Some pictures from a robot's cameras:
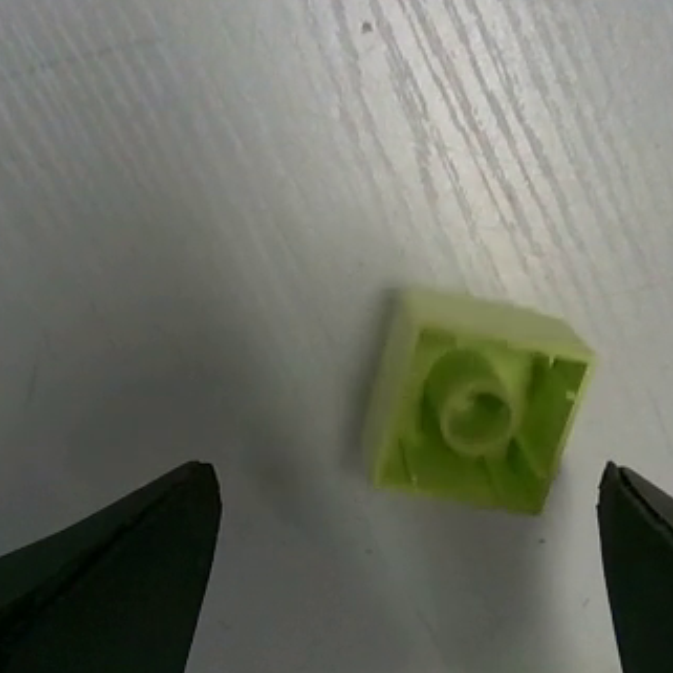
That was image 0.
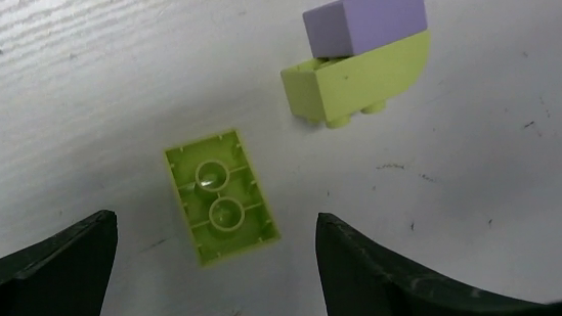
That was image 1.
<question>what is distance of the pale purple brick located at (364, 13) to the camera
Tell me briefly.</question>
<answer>Roughly 13.8cm.</answer>
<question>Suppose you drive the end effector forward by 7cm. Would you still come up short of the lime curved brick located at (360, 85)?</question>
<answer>no</answer>
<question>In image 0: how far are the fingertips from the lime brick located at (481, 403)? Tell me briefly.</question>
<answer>2.1cm from the fingertips.</answer>
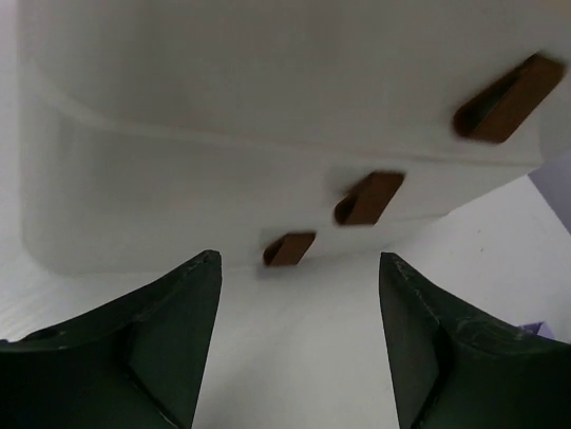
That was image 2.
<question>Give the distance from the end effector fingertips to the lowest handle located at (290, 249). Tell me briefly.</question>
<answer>Something like 9.9cm.</answer>
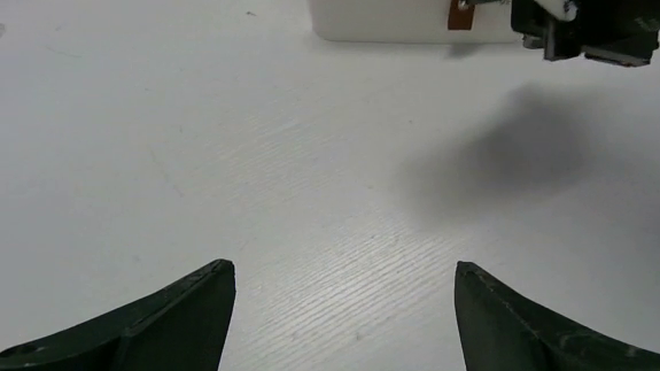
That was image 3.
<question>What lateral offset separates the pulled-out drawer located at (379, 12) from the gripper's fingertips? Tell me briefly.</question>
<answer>Approximately 2.1cm right.</answer>
